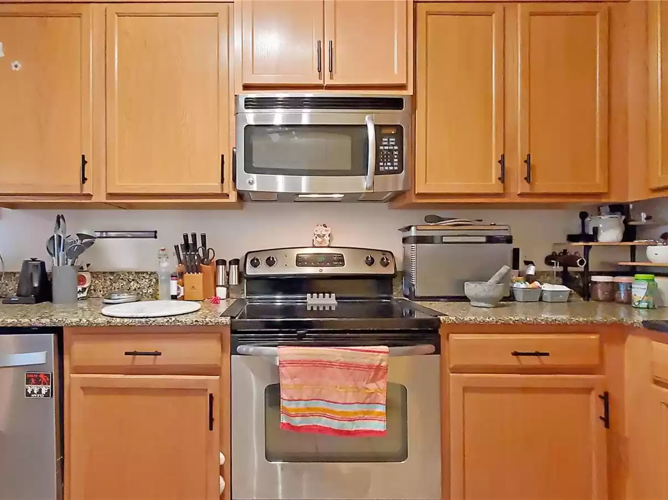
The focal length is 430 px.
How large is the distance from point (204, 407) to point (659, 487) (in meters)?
1.51

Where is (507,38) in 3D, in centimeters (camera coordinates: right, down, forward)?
(72, -89, 185)

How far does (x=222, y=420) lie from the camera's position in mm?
1518

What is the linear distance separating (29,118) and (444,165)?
174 cm

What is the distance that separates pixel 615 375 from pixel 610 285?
1.93ft

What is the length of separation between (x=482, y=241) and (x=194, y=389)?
1.35m

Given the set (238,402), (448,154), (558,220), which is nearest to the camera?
(238,402)

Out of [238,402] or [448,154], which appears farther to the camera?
[448,154]

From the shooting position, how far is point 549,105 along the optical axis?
187 cm

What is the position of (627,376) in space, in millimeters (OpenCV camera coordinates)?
(1012, 439, 1562)

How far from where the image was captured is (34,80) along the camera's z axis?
1.73 metres

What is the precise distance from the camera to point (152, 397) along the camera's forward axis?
1.49 meters

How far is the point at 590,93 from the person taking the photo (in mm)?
1874

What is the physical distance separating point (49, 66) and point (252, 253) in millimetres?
1148

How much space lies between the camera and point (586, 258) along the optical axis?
2.14m

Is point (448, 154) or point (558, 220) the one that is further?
point (558, 220)

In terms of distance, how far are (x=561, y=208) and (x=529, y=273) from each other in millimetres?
389

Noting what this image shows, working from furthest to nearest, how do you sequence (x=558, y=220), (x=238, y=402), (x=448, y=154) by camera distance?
(x=558, y=220) → (x=448, y=154) → (x=238, y=402)

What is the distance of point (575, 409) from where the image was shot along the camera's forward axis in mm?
1586

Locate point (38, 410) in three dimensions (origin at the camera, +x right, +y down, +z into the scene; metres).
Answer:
(-1.03, 0.56, 1.45)

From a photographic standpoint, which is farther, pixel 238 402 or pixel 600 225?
pixel 600 225

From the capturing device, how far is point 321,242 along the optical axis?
7.00 ft

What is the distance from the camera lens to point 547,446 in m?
1.58
